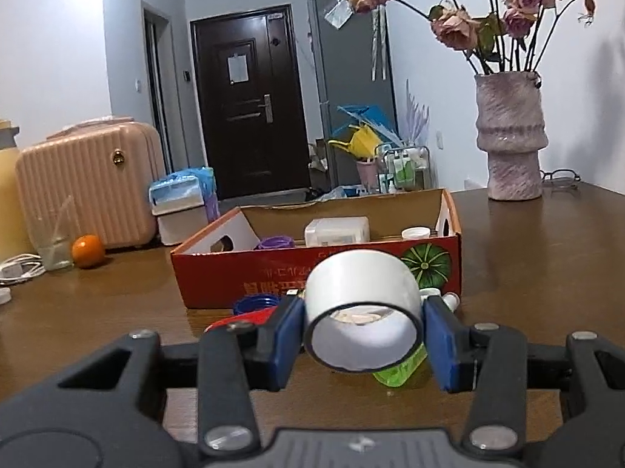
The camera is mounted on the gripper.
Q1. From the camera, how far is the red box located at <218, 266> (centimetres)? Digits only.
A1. 49

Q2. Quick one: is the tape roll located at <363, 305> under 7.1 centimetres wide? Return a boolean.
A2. True

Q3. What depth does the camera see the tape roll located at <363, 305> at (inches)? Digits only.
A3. 5

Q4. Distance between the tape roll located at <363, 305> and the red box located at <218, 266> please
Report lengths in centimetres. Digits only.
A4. 40

